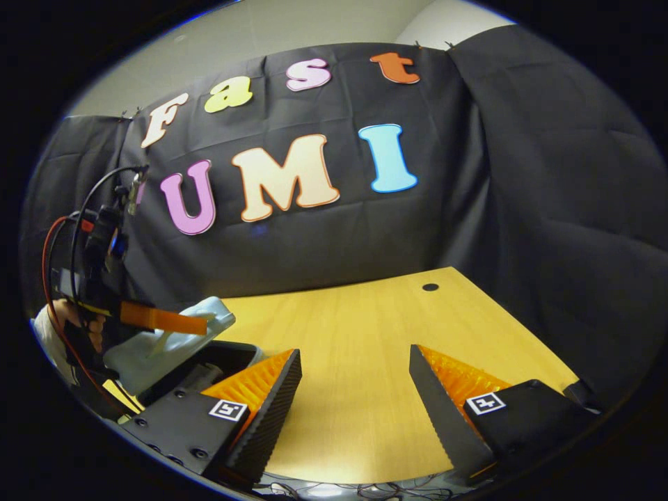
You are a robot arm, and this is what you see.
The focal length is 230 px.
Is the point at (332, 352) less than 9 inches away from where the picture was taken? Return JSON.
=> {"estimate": false}
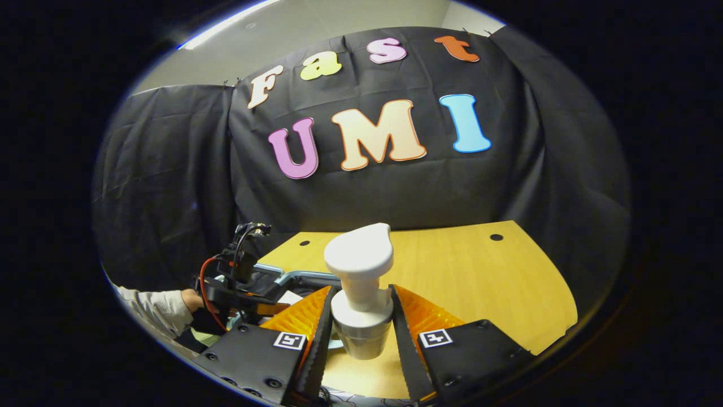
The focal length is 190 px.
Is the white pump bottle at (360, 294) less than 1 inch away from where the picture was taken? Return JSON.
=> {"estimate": false}
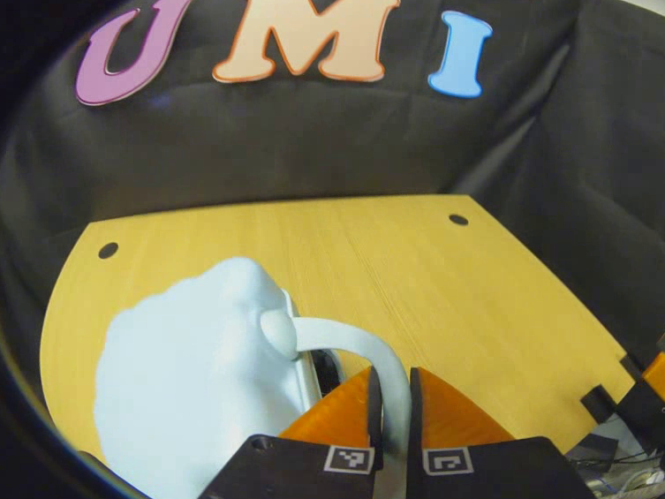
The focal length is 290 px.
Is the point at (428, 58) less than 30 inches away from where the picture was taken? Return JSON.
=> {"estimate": true}
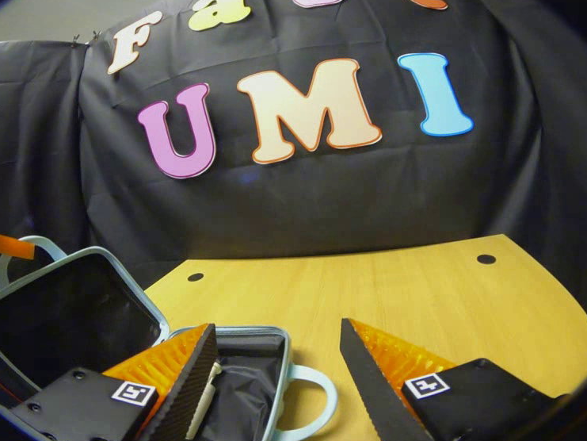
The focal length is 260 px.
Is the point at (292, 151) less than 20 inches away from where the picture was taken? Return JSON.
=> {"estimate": false}
